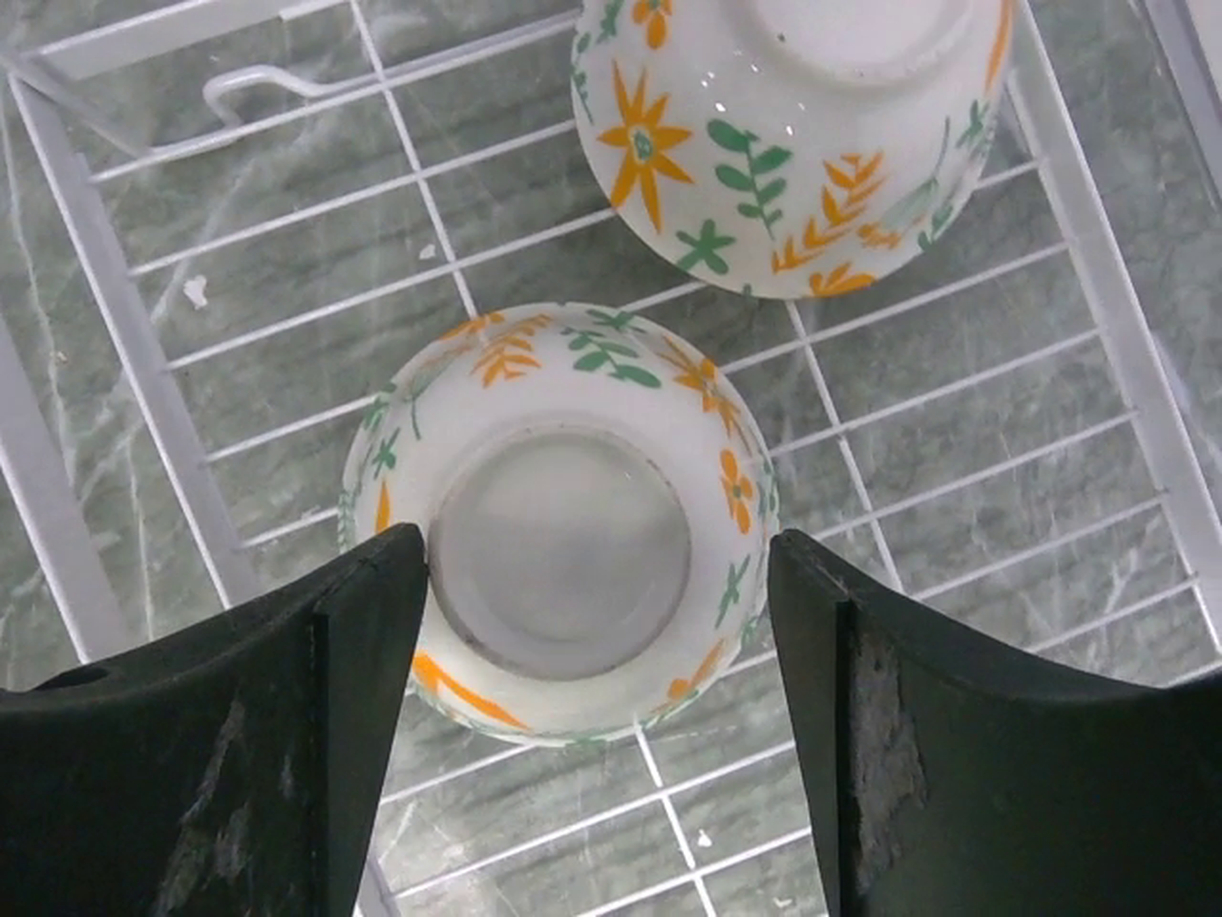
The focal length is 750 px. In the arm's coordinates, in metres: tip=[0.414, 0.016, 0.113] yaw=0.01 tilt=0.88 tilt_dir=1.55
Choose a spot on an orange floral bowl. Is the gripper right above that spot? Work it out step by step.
Orange floral bowl: pixel (575, 459)
Going straight down, the gripper lands at: (609, 536)
Gap right in the picture ≈ -0.007 m
Gap up in the picture ≈ 0.015 m
Picture right, in the arm's axes = (cos(yaw), sin(yaw)) = (cos(0.01), sin(0.01)) = (1.000, 0.010)
Picture up, in the arm's axes = (-sin(yaw), cos(yaw)) = (-0.010, 1.000)
Move = gap right × picture right + gap up × picture up = -0.007 × (1.000, 0.010) + 0.015 × (-0.010, 1.000) = (-0.007, 0.015) m
New position = tip + move = (0.414, 0.016) + (-0.007, 0.015) = (0.407, 0.031) m
Distance to move = √((-0.007)² + 0.015²) = 0.017 m
Lined up (within 0.02 m)? 0.017 < 0.02, so yes
